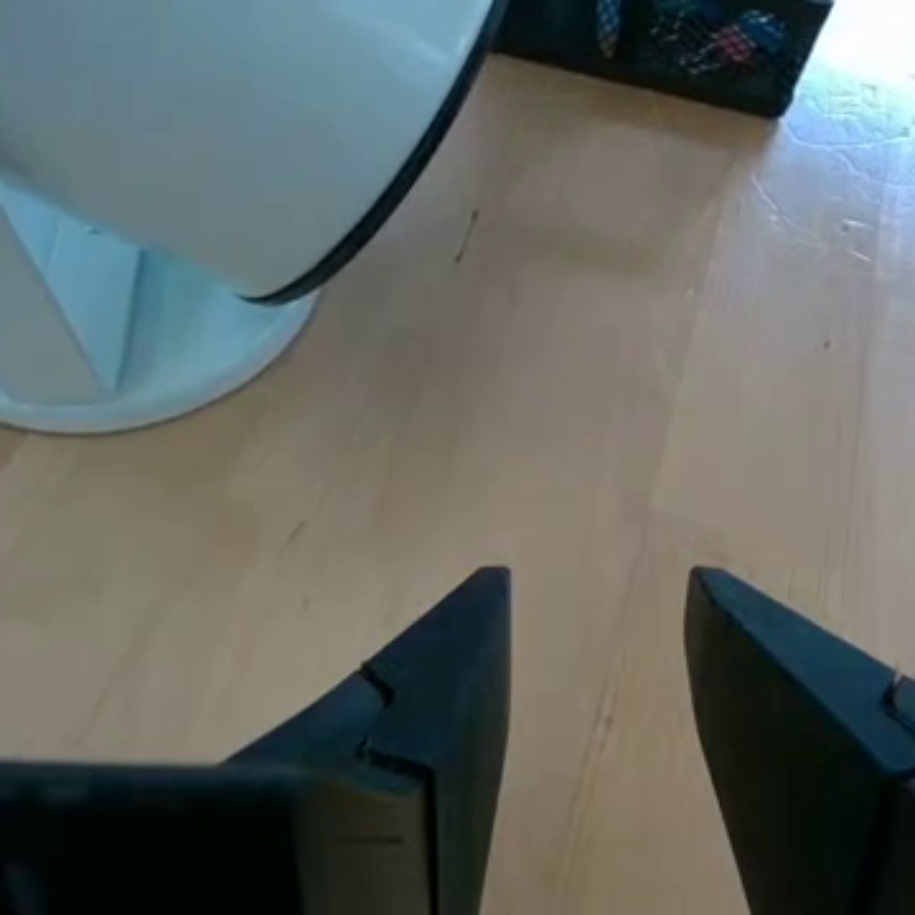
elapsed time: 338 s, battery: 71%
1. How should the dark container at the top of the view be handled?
Keep it level when moving it so the small things in it don't spill out.
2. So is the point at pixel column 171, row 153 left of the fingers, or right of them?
Left.
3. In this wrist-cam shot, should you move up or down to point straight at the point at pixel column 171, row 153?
Shift up, then it points at the point at pixel column 171, row 153.
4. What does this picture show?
It shows an open dark gripper over a pale wooden surface, with a white round-based object and a dark container nearby.
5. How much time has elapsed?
338 s
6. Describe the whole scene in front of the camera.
A light wooden surface fills most of the view, with two dark gripper fingers reaching in from the bottom. At the upper left is a large white, rounded object with a dark rim and a round white base. A dark container with some small colourful things in it sits at the top, and bright light falls on the surface at the upper right.
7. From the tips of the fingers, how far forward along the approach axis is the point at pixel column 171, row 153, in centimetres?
Roughly 4.2cm.
